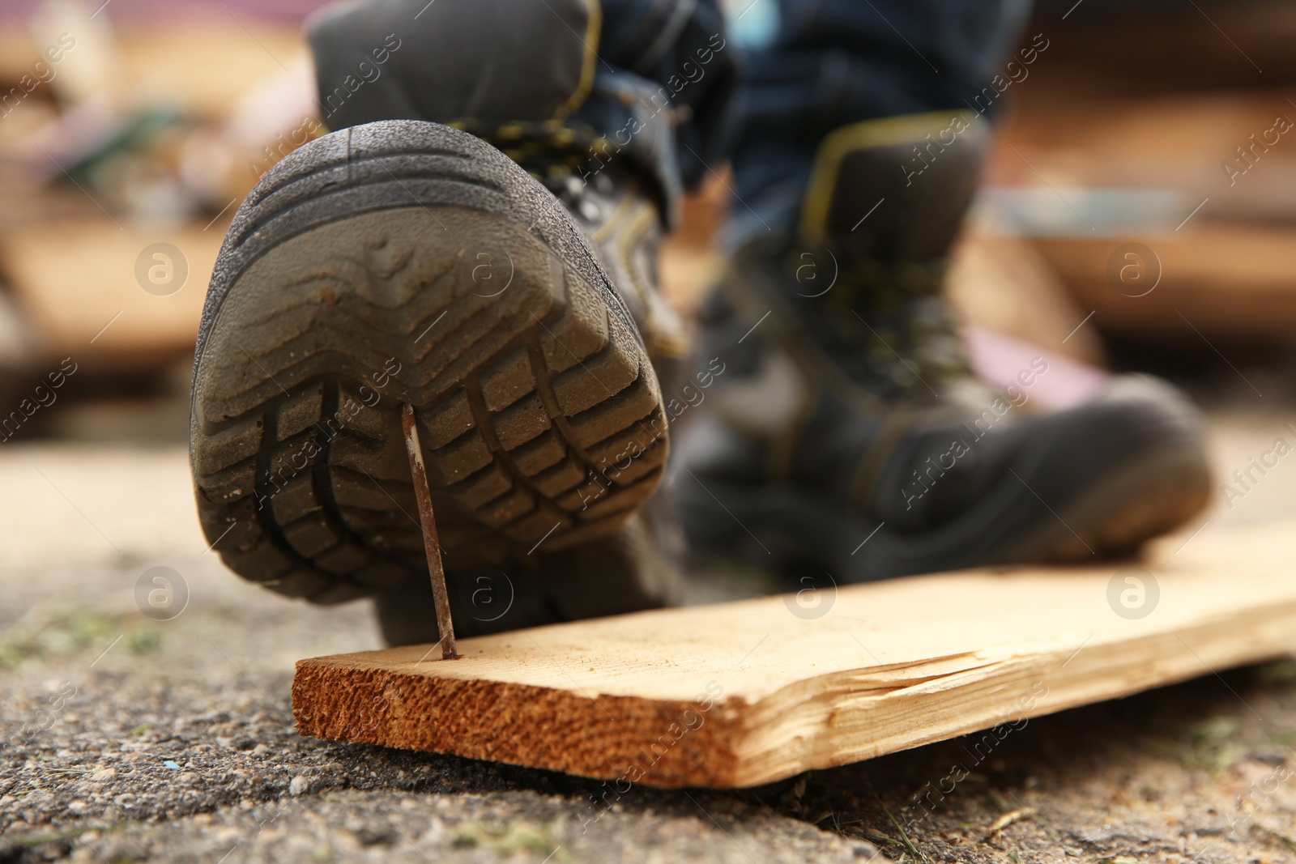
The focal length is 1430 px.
**Which has more distance from the camera: the work boot at (905, 397) or the splintered wood edge at (522, 723)?**
The work boot

**Find the depth of the rubber outsole at (420, 334). [centimeters] Round it.**
33 cm

**I need the actual distance from the splintered wood edge at (522, 723) to the work boot at (905, 397), not the on-screen one. [centimeters] Round it.**
25 cm

**Give the depth of the point at (842, 112) relative to the camera. [centimeters] Round it.**
54 cm

**how far away is the point at (353, 177) from the camera in this shot
[centimeters] Round it.**
33 cm

**what's the real distance the point at (842, 112) to the rubber outsole at (420, 334)
[centimeters] Round it.**
27 cm

**Depth estimate for the point at (612, 102), please. [centimeters] Round it.**
41 cm

